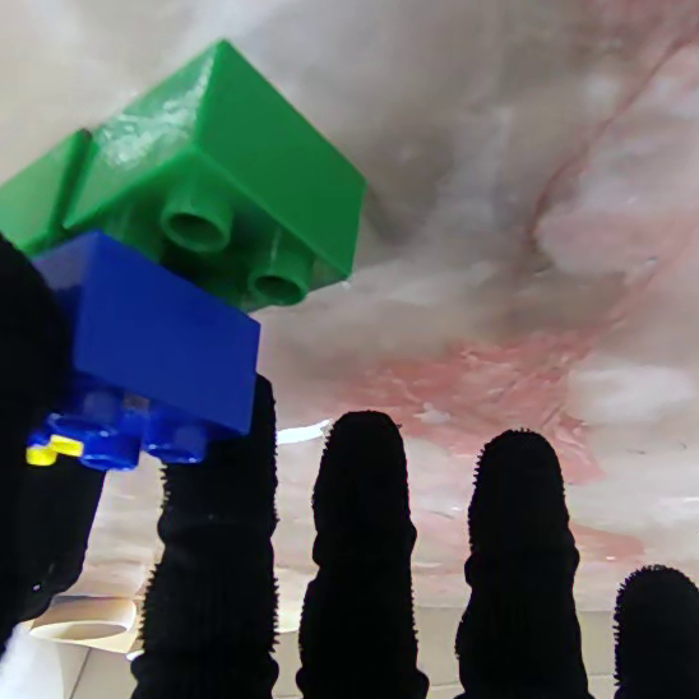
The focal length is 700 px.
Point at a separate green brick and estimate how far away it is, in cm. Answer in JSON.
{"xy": [220, 185], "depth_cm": 9.2}
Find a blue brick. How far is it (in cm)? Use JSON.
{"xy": [162, 357], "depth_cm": 9.6}
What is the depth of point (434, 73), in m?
0.094
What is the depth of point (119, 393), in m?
0.092
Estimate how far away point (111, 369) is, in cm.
9.0
